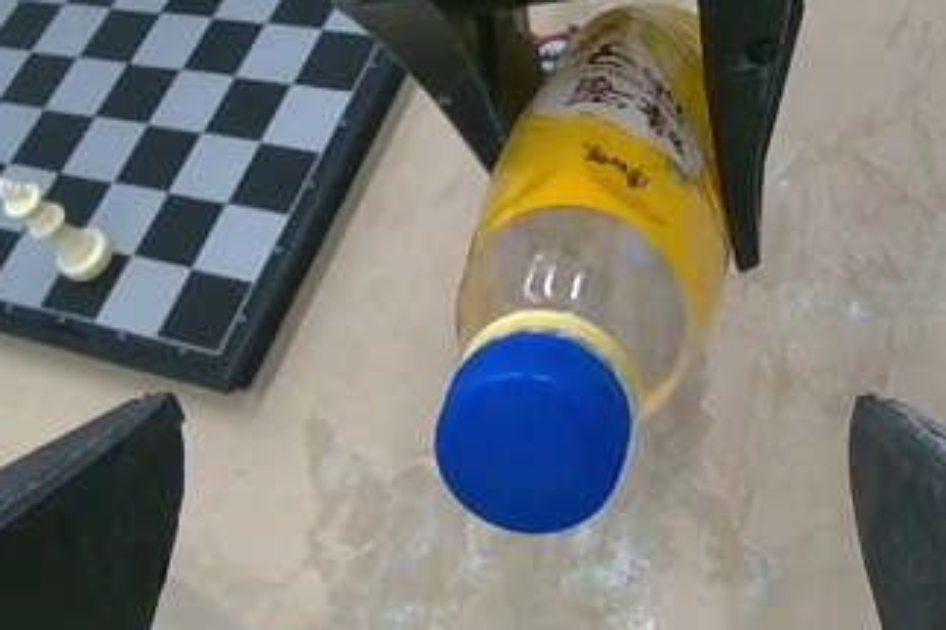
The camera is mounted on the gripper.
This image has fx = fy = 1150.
If the chessboard at <194, 101> were picked up and set down at the orange-yellow bottle, which way would it have moved across the image: left or right?
Right
Based on the image, is the blue cap at <540, 414> more than 60mm across? Return a boolean.
False
Tell me: is the blue cap at <540, 414> closer to or farther from the camera than the chessboard at <194, 101>?
Closer
In this photo, would you say the blue cap at <540, 414> is down or up from the orange-yellow bottle?
Down
In the picture, would the blue cap at <540, 414> be moved right or left to get to the chessboard at <194, 101>?
Left
